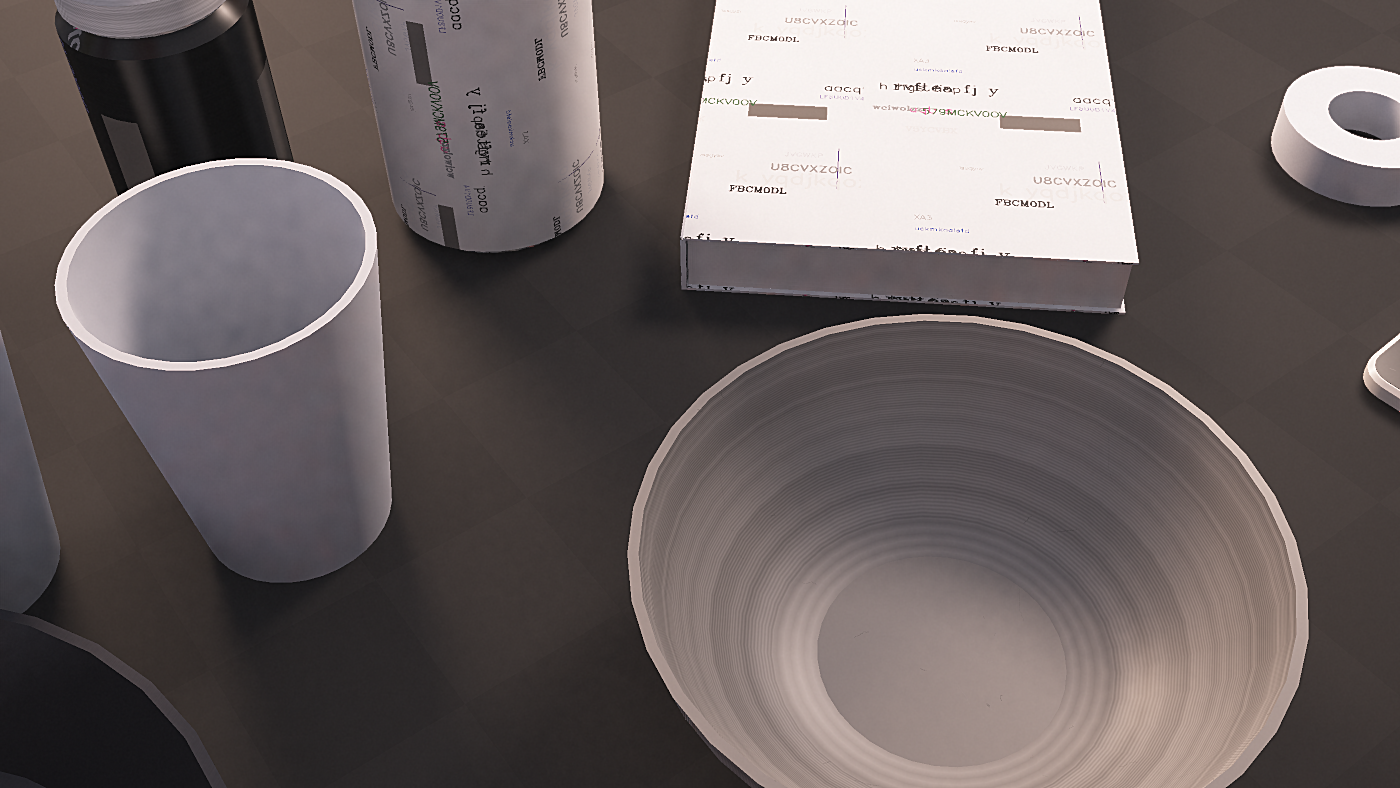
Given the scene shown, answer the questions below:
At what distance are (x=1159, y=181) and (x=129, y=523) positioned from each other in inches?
15.83

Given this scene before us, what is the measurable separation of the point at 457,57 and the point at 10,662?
0.232 m

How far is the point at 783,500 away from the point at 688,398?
0.228ft

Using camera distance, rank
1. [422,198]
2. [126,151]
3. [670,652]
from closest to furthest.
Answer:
[670,652] → [126,151] → [422,198]

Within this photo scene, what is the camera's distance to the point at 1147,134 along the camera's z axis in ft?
2.048

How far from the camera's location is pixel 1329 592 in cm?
46.9

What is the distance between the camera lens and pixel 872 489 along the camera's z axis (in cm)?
48.2

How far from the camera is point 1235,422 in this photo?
1.695 ft

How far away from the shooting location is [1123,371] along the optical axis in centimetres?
45.6

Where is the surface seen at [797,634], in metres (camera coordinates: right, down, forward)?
(0.029, 0.072, 0.454)

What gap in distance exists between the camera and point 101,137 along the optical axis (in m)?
0.514

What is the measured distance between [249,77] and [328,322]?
0.494 ft

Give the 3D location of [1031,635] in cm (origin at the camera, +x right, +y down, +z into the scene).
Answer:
(9.9, 7.2, 45.4)

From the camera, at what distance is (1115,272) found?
54.1 cm

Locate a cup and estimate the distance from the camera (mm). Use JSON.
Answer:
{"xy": [270, 412], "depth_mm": 407}

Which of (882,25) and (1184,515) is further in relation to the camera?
(882,25)

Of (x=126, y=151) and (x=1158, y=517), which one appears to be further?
(x=126, y=151)

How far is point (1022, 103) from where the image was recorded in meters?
0.598
